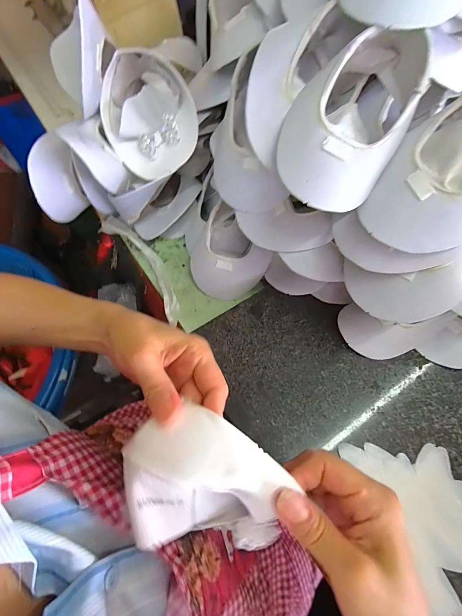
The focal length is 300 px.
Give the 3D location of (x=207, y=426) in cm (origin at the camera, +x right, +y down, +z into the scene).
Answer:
(-1.5, 7.7, 19.4)

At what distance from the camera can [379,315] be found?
0.304 meters

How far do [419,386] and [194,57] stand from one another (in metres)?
0.623

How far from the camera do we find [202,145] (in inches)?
16.93

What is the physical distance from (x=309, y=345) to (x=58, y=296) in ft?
0.938

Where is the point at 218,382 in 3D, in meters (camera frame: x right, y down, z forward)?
(-0.009, 0.055, 0.219)

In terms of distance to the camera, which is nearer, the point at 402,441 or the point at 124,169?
the point at 402,441

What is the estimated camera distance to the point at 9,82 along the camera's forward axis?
111.7cm

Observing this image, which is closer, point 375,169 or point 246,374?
point 375,169

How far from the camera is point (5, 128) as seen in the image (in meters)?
1.195

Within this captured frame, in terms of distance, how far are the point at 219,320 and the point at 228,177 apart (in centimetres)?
17.5

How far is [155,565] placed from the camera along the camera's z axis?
0.221 m

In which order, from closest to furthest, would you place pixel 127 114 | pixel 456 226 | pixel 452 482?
pixel 456 226 → pixel 452 482 → pixel 127 114

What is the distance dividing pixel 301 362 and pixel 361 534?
0.660 feet

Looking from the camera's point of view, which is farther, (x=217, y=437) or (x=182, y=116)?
(x=182, y=116)

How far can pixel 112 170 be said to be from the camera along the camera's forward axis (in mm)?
359

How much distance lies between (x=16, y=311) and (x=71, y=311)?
0.172 feet

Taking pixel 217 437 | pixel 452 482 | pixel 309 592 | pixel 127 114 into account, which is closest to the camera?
pixel 217 437

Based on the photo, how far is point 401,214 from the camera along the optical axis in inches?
10.26

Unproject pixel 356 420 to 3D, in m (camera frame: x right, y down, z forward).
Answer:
(0.141, 0.127, 0.337)

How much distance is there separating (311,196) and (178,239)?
0.861 ft

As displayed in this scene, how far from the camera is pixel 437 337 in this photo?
1.224ft

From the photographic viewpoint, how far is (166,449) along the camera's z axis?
0.604 ft
